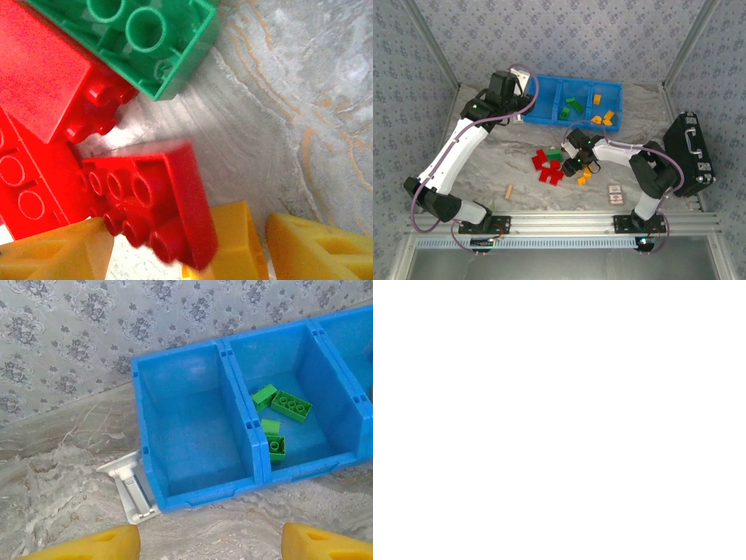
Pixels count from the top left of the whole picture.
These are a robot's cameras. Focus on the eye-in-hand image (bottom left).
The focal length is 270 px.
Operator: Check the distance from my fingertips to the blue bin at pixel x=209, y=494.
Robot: 290 millimeters
